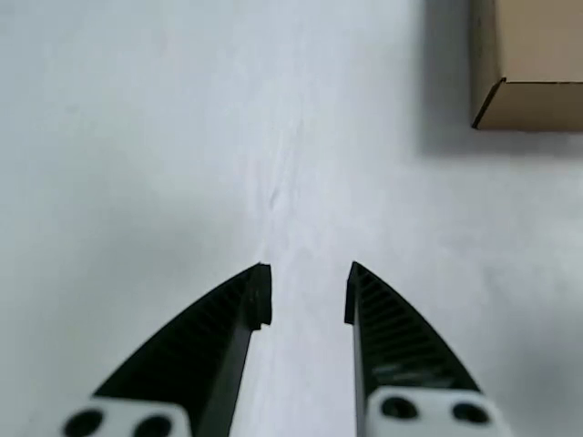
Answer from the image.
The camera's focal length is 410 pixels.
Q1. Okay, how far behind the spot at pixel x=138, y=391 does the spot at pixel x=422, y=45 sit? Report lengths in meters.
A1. 0.184 m

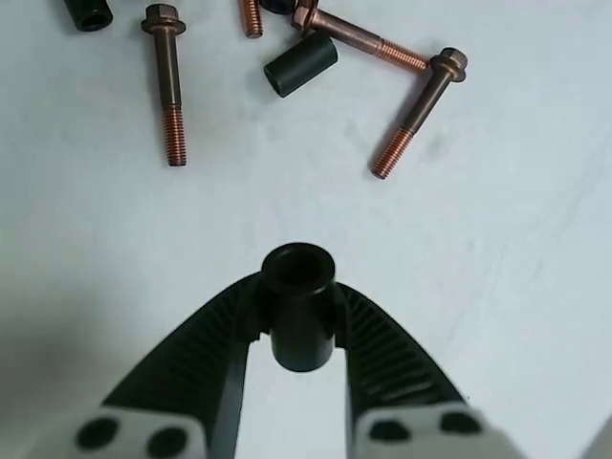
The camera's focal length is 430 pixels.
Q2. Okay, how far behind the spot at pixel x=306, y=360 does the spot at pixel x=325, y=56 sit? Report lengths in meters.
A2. 0.075 m

